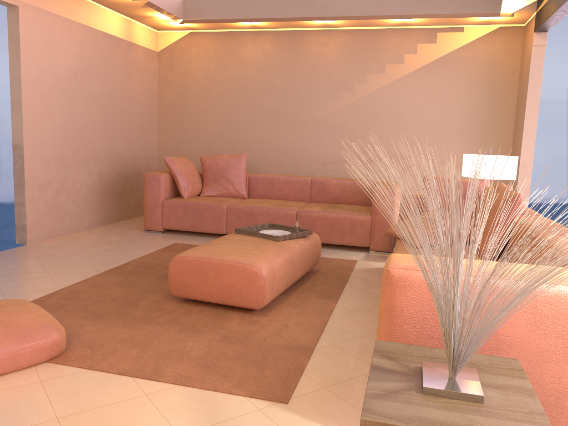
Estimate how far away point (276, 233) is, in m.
3.739
